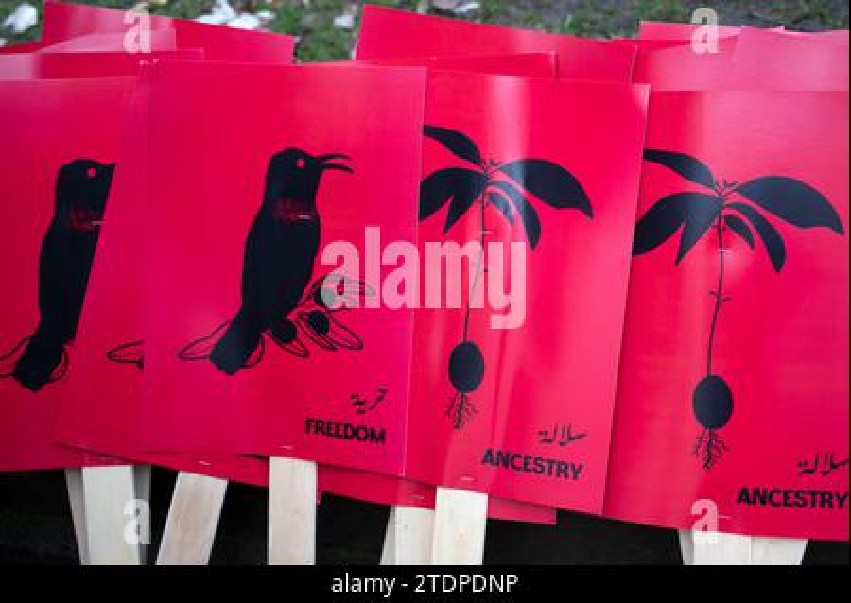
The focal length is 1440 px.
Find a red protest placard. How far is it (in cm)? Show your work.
Pixel: (524, 284)
Endpoints: (509, 496), (536, 80)
Apparent span = √((536 − 509)² + (496 − 80)²) = 417 px
True span ≈ 58.0 cm
Depth = focal length × true span / apparent span = 1440 × 58.0 / 417 = 200.3 cm
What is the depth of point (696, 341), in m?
1.97
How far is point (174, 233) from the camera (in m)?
2.10
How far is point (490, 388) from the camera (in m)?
2.01
